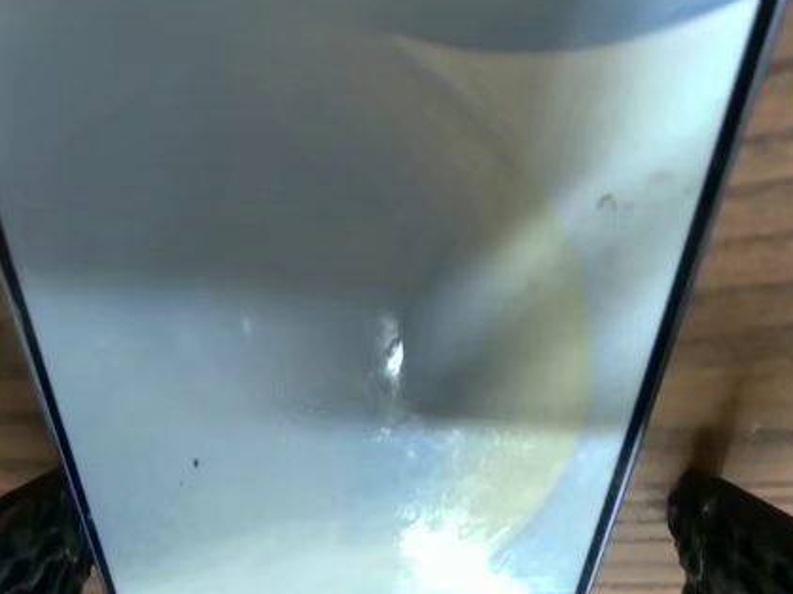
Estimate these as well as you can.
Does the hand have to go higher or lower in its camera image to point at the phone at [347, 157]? For the fingers to point right at the phone at [347, 157], the wrist-cam view says move up.
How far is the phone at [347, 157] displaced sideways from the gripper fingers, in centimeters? For the fingers to line up with the phone at [347, 157], the hand should shift 0.4 centimetres to the left.
